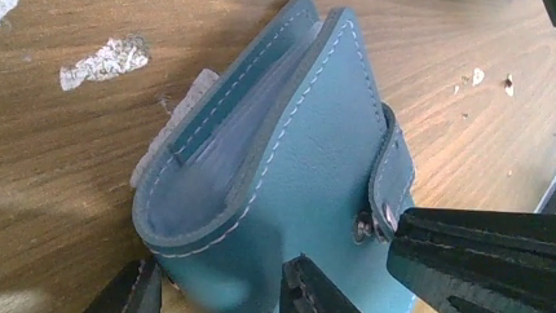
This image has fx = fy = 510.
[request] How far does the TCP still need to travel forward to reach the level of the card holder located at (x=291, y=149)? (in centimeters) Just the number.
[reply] 1.3
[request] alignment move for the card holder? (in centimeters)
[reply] right 1.4, up 2.3
